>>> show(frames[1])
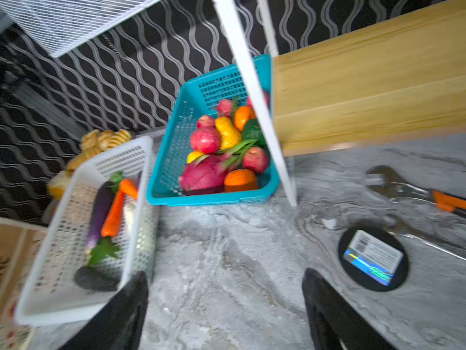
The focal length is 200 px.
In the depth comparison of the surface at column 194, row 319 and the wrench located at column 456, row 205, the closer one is the wrench located at column 456, row 205.
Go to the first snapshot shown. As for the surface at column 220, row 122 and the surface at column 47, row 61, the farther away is the surface at column 47, row 61.
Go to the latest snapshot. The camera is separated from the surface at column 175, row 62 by 512 mm.
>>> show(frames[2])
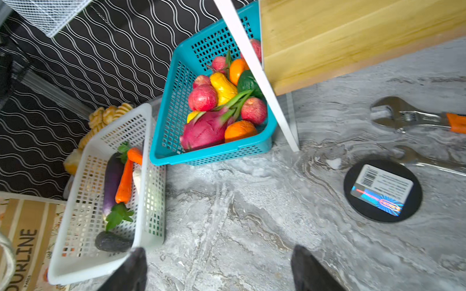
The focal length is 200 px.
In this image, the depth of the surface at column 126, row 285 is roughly 71 mm.
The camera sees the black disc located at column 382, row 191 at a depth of 272 mm.
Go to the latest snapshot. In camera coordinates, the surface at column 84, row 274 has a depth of 328 mm.
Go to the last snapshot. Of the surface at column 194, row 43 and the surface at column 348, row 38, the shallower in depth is the surface at column 348, row 38.
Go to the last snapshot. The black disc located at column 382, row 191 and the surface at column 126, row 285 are 311 mm apart.
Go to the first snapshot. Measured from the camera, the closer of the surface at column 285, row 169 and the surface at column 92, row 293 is the surface at column 285, row 169.
